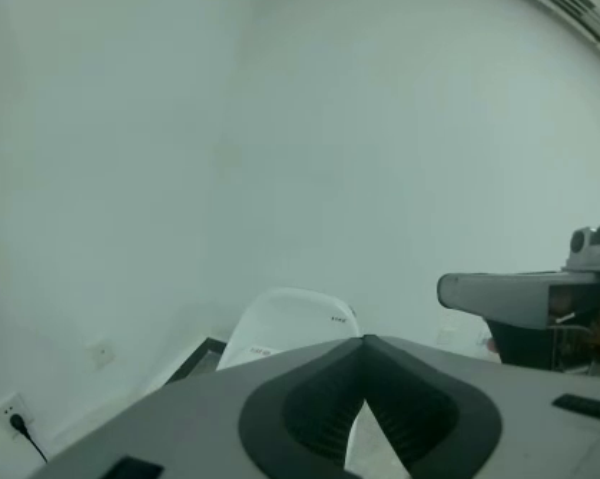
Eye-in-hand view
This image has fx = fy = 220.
distance camera the spot at x=464, y=255

74.4 centimeters.

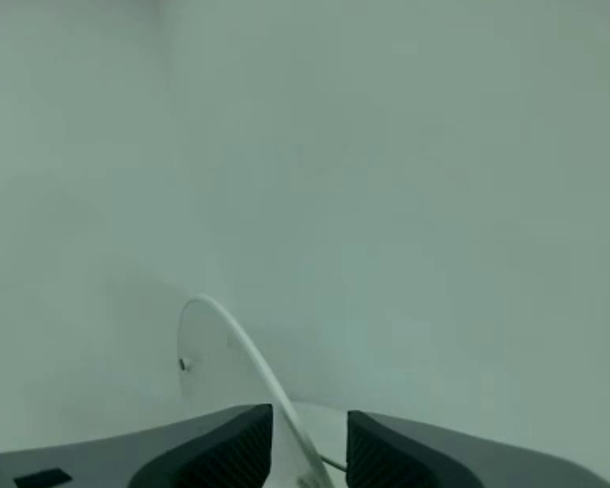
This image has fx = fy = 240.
distance camera the spot at x=423, y=396

32.6 centimeters.

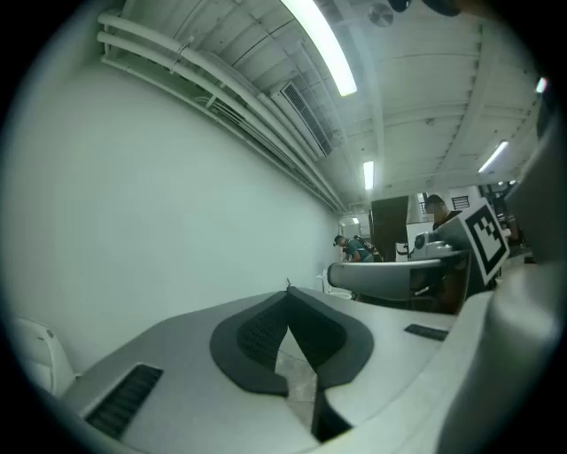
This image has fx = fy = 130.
distance camera the spot at x=329, y=208

360.0 centimeters.

